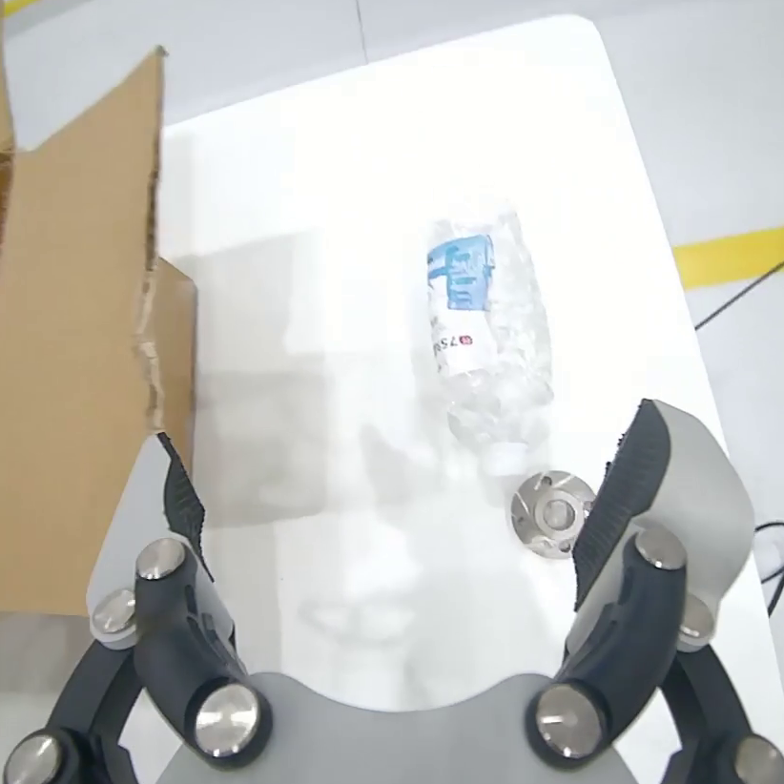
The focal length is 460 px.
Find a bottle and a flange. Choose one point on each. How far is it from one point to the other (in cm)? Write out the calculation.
Bottle: at (484, 330), depth: about 29.1 cm
Flange: at (552, 517), depth: about 30.2 cm
Offset in the image plane: about 12.8 cm
Depth offset = 30.2 - 29.1 = 1.1 cm
Straight-line distance = sqrt(offset in the image plane^2 + depth offset^2) = sqrt(12.8^2 + 1.1^2) = 12.8 cm
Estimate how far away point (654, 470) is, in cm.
8.9
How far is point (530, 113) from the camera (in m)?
0.37
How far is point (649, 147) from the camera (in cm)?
100.6
